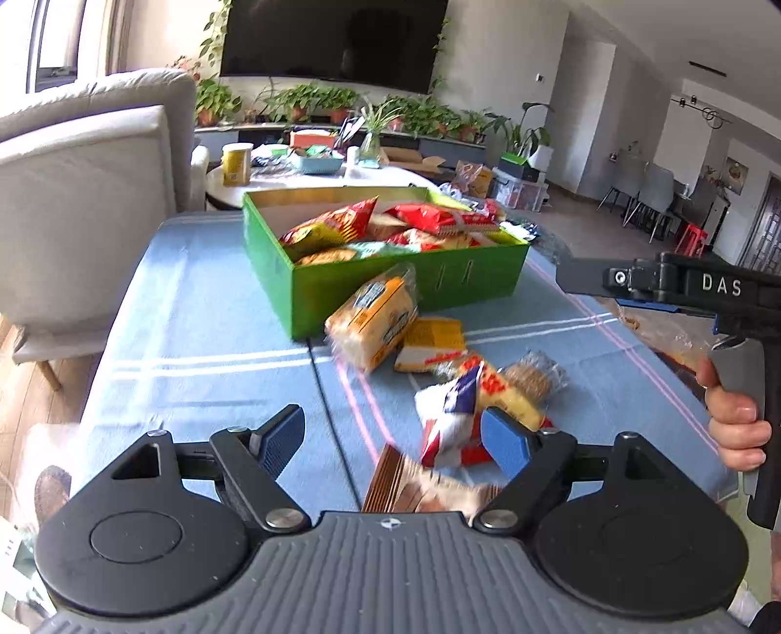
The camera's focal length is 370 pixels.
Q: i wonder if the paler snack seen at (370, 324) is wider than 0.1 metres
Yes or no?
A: No.
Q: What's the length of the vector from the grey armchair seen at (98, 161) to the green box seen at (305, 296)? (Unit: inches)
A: 16.7 inches.
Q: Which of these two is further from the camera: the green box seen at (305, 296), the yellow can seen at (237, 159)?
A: The yellow can.
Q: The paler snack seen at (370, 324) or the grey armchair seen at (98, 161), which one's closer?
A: The paler snack.
